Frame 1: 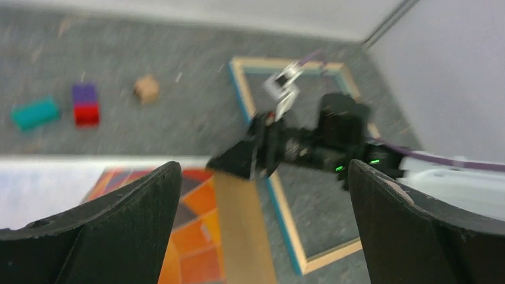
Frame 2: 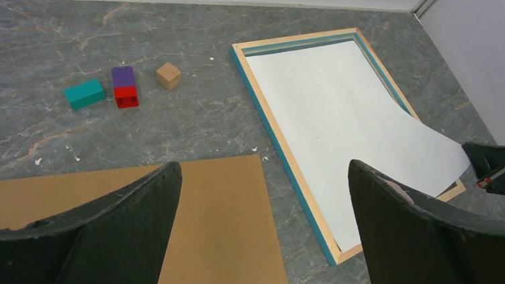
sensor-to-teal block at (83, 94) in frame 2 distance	17 inches
